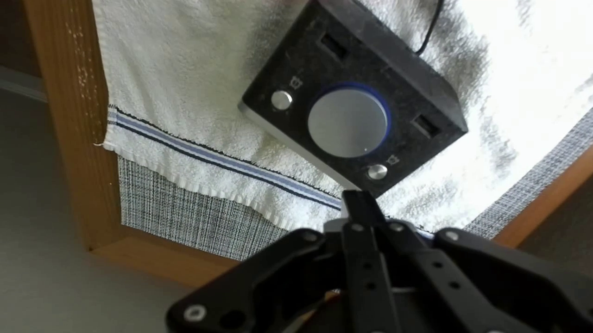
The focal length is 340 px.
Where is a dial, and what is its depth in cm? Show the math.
Position in the image: (349, 122)
Edges: (313, 140), (382, 105)
Apparent span = √((382 − 313)² + (140 − 105)²) = 77 px
Real span ≈ 3.9 cm
Depth = focal length × real span ÷ apparent span = 340 × 3.9 ÷ 77 = 17.2 cm
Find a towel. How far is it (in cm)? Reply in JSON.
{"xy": [194, 83], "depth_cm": 24.2}
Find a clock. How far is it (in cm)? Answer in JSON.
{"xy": [354, 97], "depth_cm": 15.8}
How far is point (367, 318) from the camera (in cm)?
7.5
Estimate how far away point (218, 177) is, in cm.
29.1
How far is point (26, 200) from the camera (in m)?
0.697
